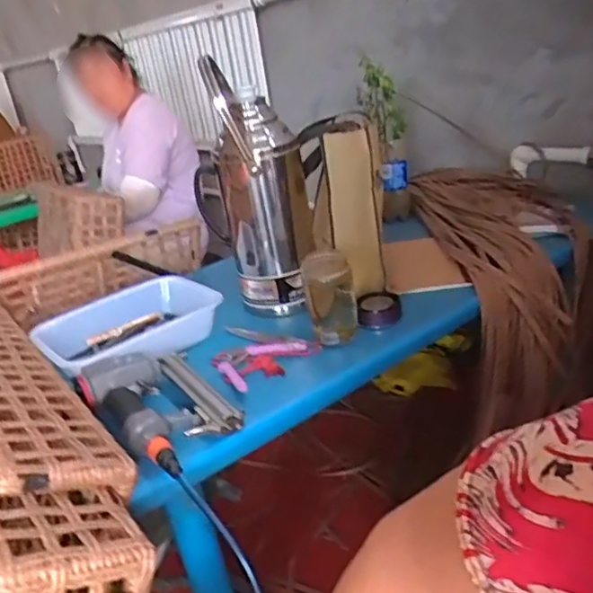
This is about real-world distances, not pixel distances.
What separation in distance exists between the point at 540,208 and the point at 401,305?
0.67m

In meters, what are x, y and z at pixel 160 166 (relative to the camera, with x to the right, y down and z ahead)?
(-0.482, -0.460, 2.051)

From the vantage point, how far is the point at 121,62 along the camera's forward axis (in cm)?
201.5

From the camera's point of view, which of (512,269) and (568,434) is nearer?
(568,434)

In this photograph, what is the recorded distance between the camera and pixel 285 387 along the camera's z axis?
2.845 ft

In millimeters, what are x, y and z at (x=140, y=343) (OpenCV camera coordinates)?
(-255, 77, 947)

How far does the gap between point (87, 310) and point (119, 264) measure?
19.6 centimetres

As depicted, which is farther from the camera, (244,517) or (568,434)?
(244,517)

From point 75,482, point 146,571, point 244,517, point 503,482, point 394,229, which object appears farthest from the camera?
point 394,229

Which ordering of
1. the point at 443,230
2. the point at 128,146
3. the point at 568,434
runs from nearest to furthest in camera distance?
the point at 568,434
the point at 443,230
the point at 128,146

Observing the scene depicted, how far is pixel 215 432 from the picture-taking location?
738 millimetres

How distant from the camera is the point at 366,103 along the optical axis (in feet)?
5.14

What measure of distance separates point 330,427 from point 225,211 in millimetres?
746

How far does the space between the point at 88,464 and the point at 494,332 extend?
2.528ft

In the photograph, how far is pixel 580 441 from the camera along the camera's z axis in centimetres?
22.1

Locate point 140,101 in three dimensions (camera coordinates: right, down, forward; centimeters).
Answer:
(-56.6, -70.6, 210.2)

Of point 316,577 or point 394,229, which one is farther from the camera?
point 394,229

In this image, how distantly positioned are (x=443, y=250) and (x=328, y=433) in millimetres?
618

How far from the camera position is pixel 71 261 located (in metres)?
1.20

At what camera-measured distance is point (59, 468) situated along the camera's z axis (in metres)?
0.56

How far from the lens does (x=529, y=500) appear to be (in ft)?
0.78

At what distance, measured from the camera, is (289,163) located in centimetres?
104.6

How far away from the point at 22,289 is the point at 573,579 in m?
1.16
